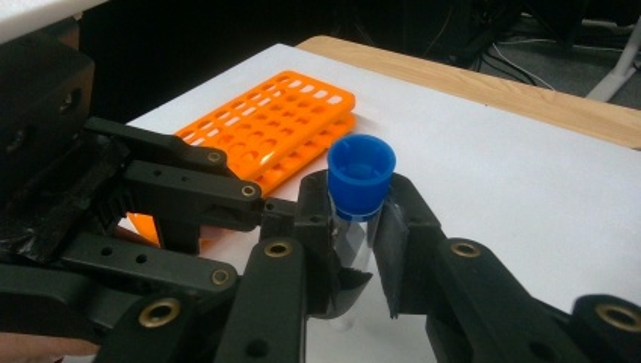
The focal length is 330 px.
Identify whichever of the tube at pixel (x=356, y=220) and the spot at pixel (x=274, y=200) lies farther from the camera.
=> The spot at pixel (x=274, y=200).
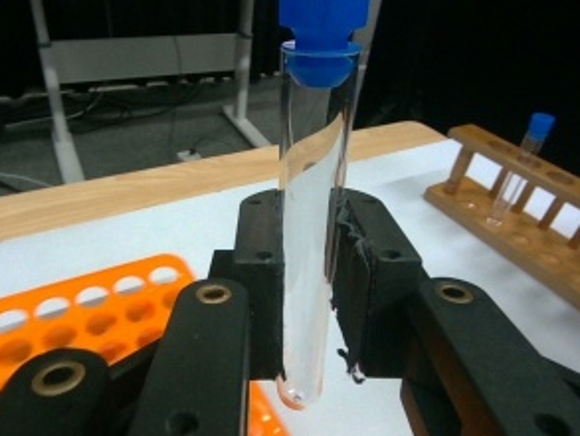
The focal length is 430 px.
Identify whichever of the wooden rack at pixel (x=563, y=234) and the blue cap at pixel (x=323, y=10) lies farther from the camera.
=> The wooden rack.
